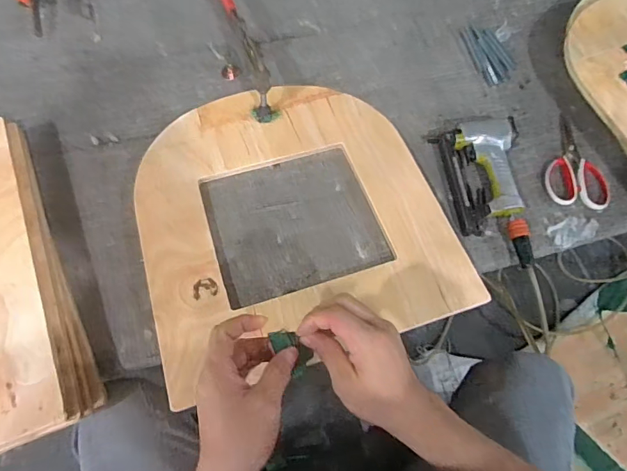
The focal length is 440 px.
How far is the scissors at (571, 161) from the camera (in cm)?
74.5
